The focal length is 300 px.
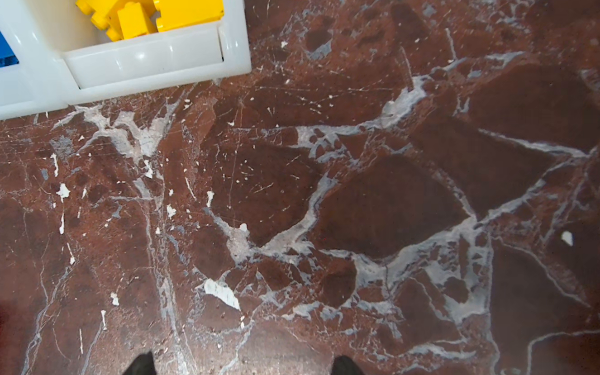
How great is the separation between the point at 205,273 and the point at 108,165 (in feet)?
0.326

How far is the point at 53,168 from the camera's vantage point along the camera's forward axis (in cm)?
19.2

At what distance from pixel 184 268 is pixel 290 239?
2.83 inches

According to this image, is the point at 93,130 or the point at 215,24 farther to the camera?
the point at 93,130

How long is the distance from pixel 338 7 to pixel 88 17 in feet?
0.564

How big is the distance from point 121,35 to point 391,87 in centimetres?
18.1

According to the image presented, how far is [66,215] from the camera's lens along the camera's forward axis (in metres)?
0.189

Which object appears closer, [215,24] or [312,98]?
[215,24]

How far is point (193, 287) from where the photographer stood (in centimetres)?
19.0

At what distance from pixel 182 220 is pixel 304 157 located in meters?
0.090

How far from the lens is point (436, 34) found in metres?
0.218

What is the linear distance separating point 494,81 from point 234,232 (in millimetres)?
182

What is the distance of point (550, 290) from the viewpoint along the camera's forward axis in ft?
0.667

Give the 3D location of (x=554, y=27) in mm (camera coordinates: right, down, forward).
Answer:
(148, -90, 222)

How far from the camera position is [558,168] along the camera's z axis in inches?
8.34

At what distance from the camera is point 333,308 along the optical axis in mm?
194

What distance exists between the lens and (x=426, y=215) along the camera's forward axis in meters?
0.204

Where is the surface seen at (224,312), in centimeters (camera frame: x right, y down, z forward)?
(-5.0, 7.5, 18.9)

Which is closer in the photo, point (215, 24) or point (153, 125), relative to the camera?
point (215, 24)

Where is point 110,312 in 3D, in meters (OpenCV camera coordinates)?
(-0.128, 0.079, 0.184)

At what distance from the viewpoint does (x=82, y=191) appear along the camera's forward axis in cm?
19.2
